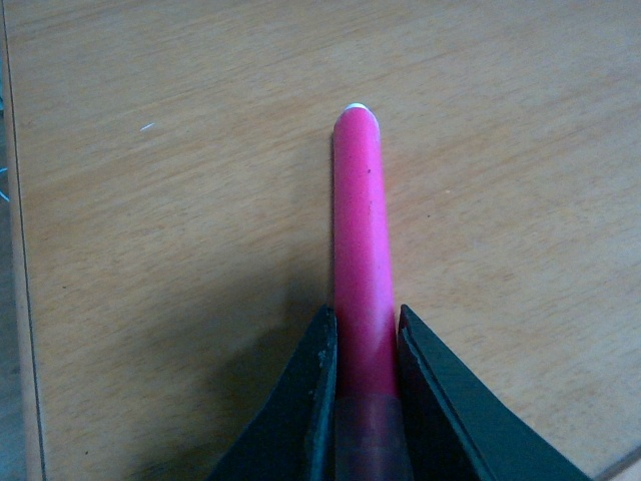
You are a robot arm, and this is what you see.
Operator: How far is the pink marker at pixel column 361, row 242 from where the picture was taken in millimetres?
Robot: 107mm.
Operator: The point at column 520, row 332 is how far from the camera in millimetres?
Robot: 109mm.
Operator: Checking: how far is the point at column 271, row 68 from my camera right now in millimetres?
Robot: 177mm.
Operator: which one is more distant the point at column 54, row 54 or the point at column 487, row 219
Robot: The point at column 54, row 54.
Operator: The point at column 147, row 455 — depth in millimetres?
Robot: 97mm.
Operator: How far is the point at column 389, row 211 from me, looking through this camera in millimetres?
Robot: 132mm.
